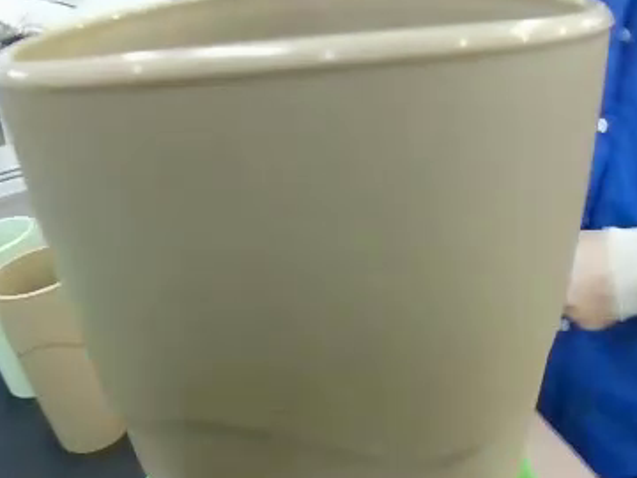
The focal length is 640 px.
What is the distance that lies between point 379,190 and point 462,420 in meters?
0.035

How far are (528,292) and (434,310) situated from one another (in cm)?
1.3

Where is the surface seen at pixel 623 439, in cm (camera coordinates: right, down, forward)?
(31.0, 20.0, 57.8)

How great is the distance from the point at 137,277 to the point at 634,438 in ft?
2.092

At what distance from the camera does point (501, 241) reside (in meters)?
0.061

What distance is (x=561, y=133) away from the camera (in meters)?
0.059

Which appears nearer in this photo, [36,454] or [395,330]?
[395,330]

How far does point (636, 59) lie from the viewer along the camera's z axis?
515 mm

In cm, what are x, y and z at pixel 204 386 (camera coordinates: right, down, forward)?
(-1.3, 1.6, 6.8)

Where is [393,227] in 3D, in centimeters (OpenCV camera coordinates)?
(0.7, -0.1, 5.6)

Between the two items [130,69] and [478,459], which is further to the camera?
[478,459]

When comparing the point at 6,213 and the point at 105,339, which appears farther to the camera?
the point at 6,213

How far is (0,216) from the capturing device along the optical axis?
3.644 m

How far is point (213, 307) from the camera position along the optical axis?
0.061 metres

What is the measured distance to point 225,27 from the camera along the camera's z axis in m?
0.109

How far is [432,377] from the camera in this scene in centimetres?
6.8

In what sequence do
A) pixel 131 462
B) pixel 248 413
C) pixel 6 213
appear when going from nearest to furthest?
pixel 248 413 → pixel 131 462 → pixel 6 213

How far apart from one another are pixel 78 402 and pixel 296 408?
1.499 ft

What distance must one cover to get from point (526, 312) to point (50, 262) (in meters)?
0.485

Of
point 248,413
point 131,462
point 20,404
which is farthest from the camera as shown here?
point 20,404

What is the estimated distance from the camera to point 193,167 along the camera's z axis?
0.174 feet

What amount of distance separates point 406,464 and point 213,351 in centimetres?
2.9

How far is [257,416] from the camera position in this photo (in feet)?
0.228
